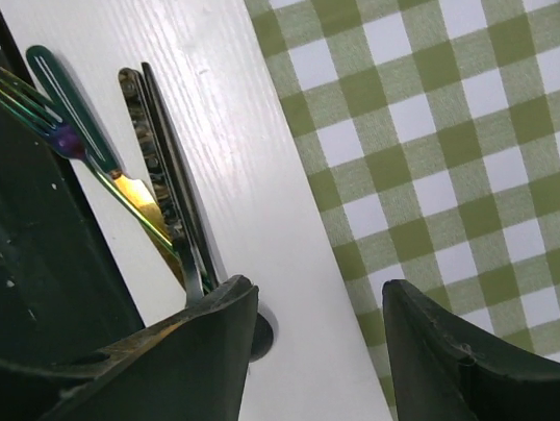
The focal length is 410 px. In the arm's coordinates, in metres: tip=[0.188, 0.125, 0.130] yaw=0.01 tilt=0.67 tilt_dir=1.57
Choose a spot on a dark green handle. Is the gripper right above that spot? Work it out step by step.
Dark green handle: at (49, 71)
Spot straight below the gripper: (320, 225)
Error right in the picture ≈ -0.161 m
Error up in the picture ≈ 0.094 m
Picture right, in the arm's axes = (cos(yaw), sin(yaw)) = (cos(0.01), sin(0.01)) = (1.000, 0.010)
Picture up, in the arm's axes = (-sin(yaw), cos(yaw)) = (-0.010, 1.000)
Move = error right × picture right + error up × picture up = -0.161 × (1.000, 0.010) + 0.094 × (-0.010, 1.000) = (-0.162, 0.092) m
Target = tip + move = (0.188, 0.125) + (-0.162, 0.092) = (0.026, 0.217) m
Distance to move = √((-0.162)² + 0.092²) = 0.186 m
Lined up (within 0.02 m)? 0.186 ≥ 0.02, so no
